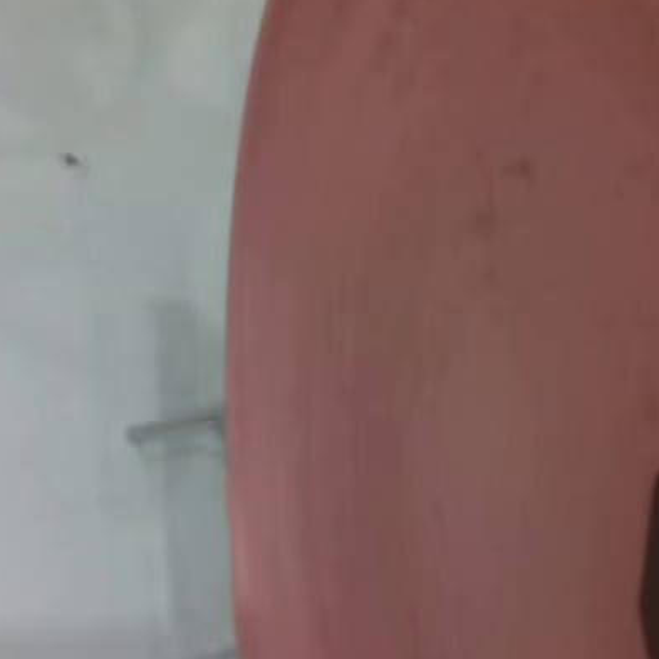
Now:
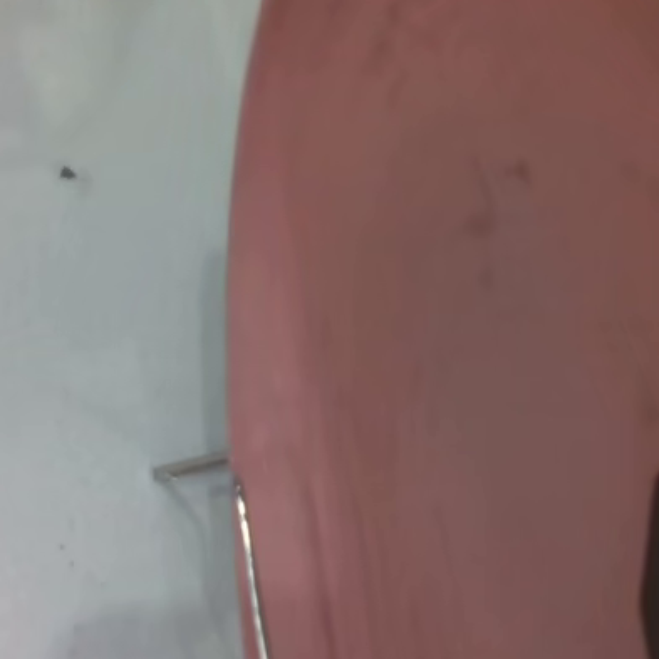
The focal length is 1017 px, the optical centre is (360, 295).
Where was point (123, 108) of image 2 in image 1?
[122, 107]
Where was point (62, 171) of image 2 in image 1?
[66, 158]
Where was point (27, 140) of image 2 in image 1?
[37, 127]
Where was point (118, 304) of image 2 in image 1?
[105, 276]
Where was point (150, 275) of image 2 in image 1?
[135, 254]
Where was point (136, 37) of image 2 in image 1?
[139, 48]
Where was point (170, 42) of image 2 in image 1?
[167, 55]
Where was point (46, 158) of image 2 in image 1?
[52, 144]
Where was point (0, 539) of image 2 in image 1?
out of view
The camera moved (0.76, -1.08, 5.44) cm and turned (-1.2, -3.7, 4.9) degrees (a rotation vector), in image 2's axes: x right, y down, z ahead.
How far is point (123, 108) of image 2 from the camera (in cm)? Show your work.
Same point in image 1: (122, 107)
Lens distortion: small
Corrected for the turn = (122, 107) rotated by (1.2, 3.7, -4.9) degrees = (174, 106)
Parallax in x = 174 − 123 = 51 px
Pixels from centre = 174 − 360 = -186 px
Depth = (focal length × move right − pixels from centre × move ahead) ÷ parallax = (1017 × 0.76 − (-186) × 5.44) ÷ 51 = (772.92 − (-1011.84)) ÷ 51 = 1784.76 ÷ 51 = 35.0 cm
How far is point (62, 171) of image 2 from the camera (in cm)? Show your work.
Same point in image 1: (66, 158)
Lens distortion: small
Corrected for the turn = (66, 158) rotated by (1.2, 3.7, -4.9) degrees = (124, 161)
Parallax in x = 124 − 62 = 62 px
Pixels from centre = 124 − 360 = -236 px
Depth = (focal length × move right − pixels from centre × move ahead) ÷ parallax = (1017 × 0.76 − (-236) × 5.44) ÷ 62 = (772.92 − (-1283.84)) ÷ 62 = 2056.76 ÷ 62 = 33.2 cm
